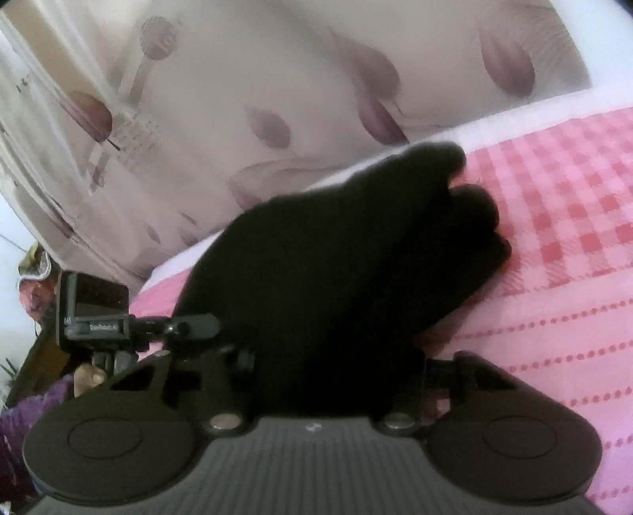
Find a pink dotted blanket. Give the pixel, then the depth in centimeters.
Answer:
(554, 337), 9.7 centimeters

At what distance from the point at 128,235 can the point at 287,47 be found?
0.706 meters

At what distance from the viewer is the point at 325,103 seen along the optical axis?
12.58 inches

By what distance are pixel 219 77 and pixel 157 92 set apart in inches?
5.11

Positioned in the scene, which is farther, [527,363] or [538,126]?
[538,126]

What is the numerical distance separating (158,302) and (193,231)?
177 mm

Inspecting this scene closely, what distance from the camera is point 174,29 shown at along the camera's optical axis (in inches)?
10.66

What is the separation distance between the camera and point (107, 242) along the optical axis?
28.23 inches

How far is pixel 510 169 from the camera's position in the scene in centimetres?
18.3

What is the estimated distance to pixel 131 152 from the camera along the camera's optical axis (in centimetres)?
41.1

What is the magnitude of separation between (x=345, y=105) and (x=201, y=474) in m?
0.358

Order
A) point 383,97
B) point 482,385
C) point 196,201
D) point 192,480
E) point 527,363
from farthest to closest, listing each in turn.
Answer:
point 196,201 → point 383,97 → point 527,363 → point 482,385 → point 192,480

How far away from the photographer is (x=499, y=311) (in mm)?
125

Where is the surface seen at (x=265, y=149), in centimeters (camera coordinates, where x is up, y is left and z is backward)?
(16.7, 7.6, -40.3)

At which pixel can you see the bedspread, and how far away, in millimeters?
(562, 222), 127 millimeters

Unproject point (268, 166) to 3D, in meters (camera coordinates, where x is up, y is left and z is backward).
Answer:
(0.148, 0.074, -0.424)

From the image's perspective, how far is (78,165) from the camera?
561 millimetres

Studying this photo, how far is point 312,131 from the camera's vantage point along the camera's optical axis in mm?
357

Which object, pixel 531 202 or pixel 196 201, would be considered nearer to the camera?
pixel 531 202

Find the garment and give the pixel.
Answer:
[348, 254]
